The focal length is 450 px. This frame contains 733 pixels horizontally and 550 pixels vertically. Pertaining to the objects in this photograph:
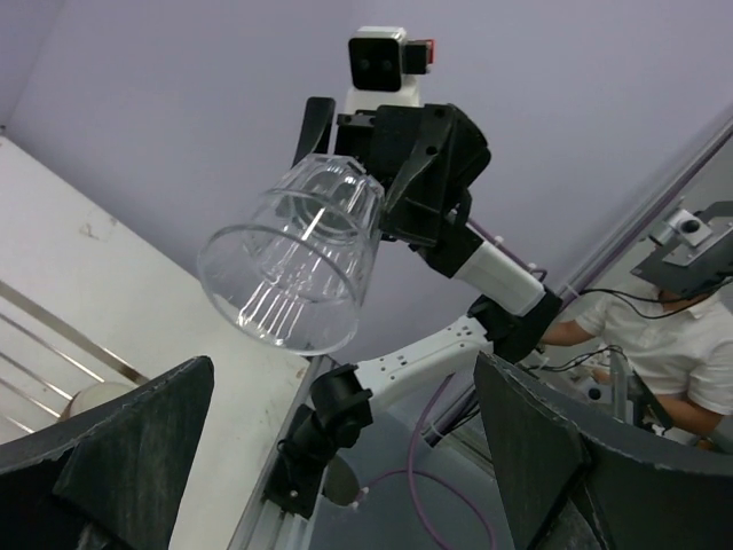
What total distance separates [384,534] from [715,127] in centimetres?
83.9

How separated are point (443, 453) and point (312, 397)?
45.1 centimetres

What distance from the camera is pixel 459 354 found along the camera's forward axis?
1.946 ft

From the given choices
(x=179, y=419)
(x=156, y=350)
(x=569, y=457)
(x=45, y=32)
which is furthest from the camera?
(x=45, y=32)

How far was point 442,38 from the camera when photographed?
73.9 cm

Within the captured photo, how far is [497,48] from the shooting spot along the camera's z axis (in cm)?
73.6

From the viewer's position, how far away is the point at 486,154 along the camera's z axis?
1.369 ft

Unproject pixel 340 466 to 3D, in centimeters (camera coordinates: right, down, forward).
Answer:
(-5.0, 28.8, 68.1)

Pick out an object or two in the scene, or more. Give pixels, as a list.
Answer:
- glass (300, 258)

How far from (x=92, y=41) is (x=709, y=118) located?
107.9cm

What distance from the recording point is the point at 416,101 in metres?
0.35

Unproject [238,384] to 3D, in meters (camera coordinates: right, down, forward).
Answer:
(-0.209, 0.164, 0.689)

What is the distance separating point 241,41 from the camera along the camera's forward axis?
0.78 meters

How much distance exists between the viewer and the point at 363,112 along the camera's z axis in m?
0.35

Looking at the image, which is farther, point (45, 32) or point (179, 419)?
point (45, 32)

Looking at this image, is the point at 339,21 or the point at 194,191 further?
the point at 194,191

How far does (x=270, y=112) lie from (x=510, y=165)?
0.44 meters

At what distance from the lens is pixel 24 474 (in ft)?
0.21
